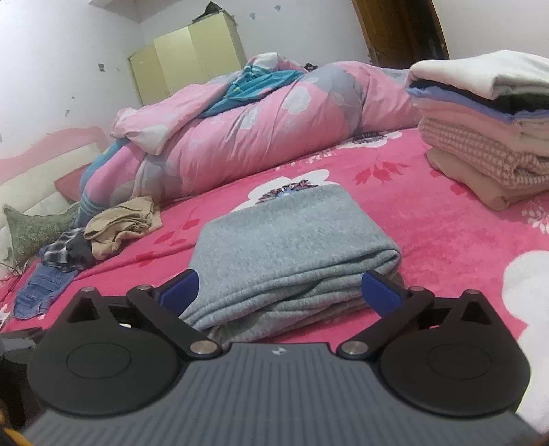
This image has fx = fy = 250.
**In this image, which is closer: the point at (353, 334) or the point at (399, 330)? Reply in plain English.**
The point at (399, 330) sits closer.

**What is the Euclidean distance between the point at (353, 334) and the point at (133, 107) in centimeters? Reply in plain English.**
Looks like 258.7 cm.

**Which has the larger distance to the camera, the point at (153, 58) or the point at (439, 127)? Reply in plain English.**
The farther one is the point at (153, 58).

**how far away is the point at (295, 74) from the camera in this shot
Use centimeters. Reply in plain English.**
It's about 84.9 cm away.

